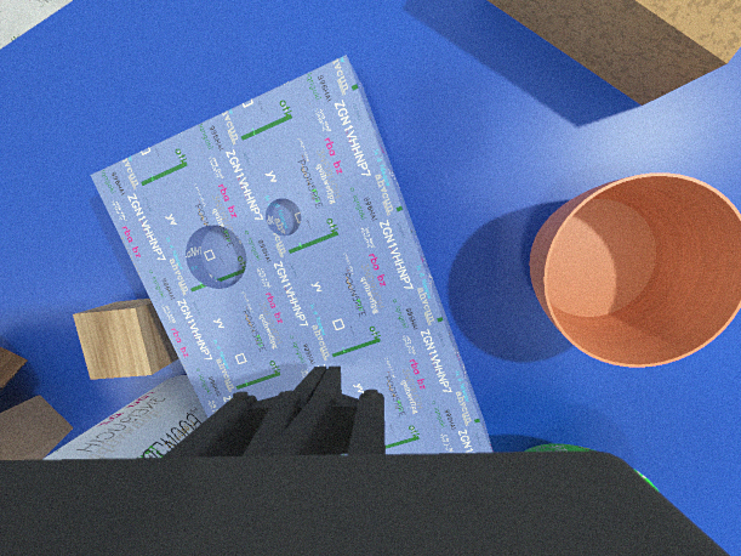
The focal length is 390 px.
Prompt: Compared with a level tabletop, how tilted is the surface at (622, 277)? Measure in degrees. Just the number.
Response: 0

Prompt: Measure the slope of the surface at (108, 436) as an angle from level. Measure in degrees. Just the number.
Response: 90

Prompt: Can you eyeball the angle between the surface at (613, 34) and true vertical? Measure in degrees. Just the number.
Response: 0

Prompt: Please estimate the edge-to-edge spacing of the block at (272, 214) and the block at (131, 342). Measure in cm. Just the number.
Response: 2.0

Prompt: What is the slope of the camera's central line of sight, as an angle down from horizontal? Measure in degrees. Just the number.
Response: 77

